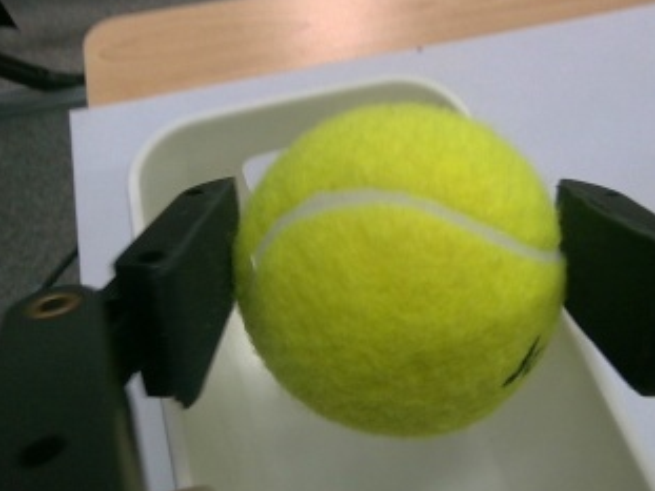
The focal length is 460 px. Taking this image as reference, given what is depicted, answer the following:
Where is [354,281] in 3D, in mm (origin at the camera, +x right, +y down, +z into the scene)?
(5, 6, 79)

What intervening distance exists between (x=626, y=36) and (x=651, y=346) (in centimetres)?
29.5

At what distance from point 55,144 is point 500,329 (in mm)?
1283

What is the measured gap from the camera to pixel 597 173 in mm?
236

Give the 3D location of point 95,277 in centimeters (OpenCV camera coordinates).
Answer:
(-10.8, 1.5, 22.3)

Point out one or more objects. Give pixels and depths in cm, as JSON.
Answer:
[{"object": "yellow tennis ball", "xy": [399, 266], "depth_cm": 7.7}]

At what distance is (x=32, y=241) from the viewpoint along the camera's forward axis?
1.029 metres

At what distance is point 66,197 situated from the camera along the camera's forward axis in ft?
3.530

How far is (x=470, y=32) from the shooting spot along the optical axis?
0.316 metres

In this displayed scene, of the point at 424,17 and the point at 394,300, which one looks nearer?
the point at 394,300

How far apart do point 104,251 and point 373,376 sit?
0.187 m

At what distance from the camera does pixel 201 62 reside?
311 mm

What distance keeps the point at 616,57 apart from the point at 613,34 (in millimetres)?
21

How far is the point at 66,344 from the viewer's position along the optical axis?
0.067 m

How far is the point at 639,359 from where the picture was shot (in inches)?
3.01

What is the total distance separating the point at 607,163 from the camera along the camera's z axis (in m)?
0.239

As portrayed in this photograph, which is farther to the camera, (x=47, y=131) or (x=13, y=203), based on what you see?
(x=47, y=131)

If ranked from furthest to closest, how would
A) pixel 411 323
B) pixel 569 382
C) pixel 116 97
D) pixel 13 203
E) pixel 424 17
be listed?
pixel 13 203 > pixel 424 17 > pixel 116 97 > pixel 569 382 > pixel 411 323
